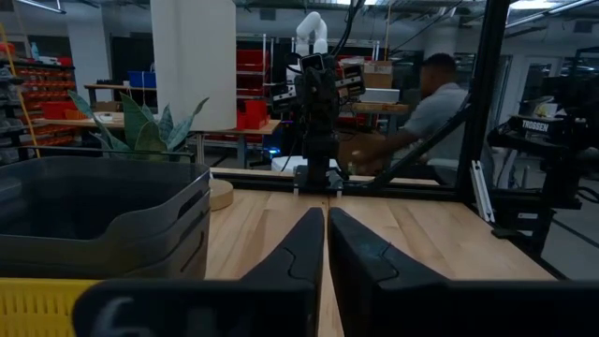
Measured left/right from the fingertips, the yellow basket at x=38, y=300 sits 200 millimetres to the left.
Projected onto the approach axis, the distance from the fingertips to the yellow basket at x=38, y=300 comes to 74 millimetres.
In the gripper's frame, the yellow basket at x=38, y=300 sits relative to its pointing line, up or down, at 106 millimetres down.
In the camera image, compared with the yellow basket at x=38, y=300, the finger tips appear higher.
